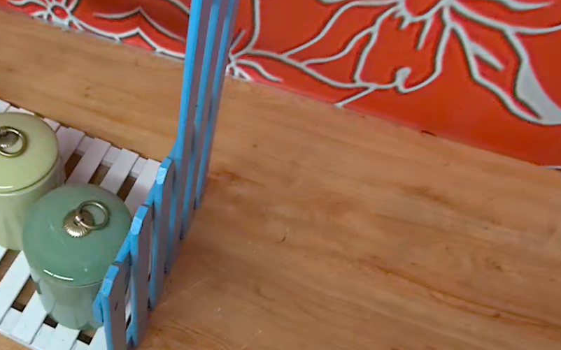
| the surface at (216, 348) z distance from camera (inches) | 15.5 |
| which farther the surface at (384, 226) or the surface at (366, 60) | surface at (366, 60) |
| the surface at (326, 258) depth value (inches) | 18.9 |
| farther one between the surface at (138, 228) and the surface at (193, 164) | surface at (193, 164) |
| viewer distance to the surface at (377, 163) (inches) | 22.8 |
